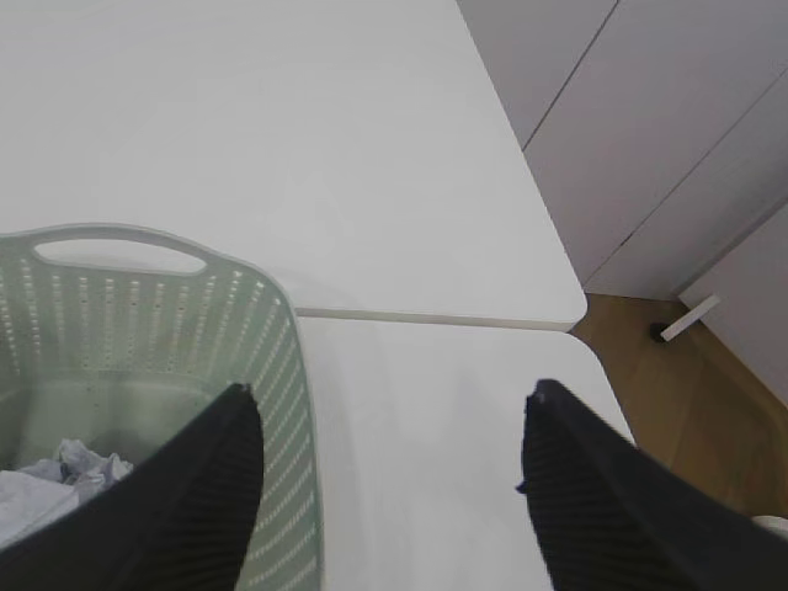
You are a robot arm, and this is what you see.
fingertips to the basket at (116,356): 23.4 cm.
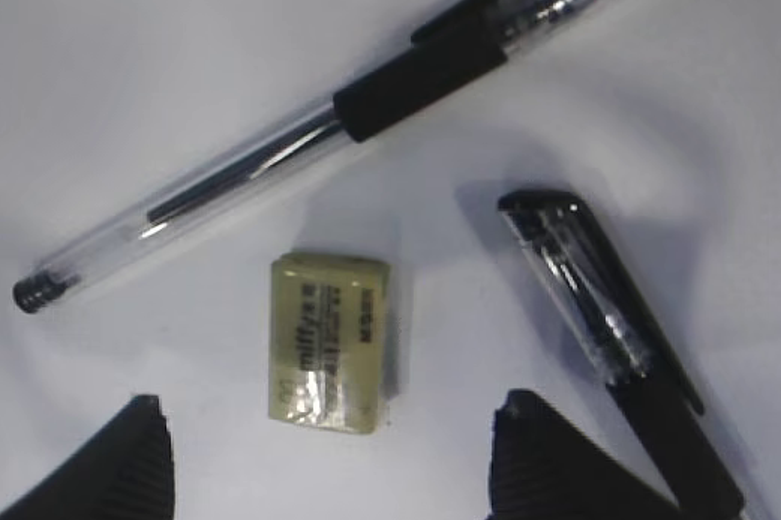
fingertips to the pen at (567,249): 5.0 cm.
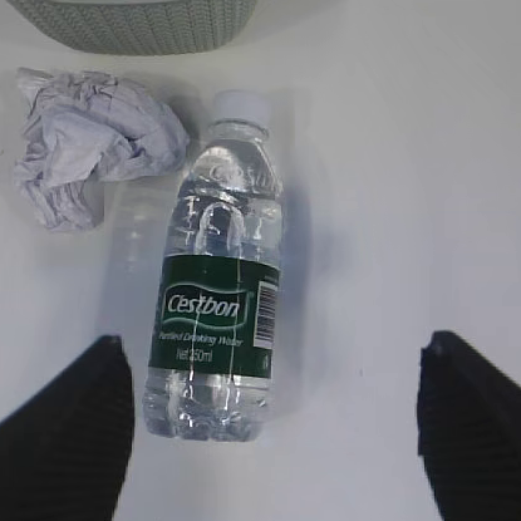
fingertips to the basket at (131,0): 23.4 cm.
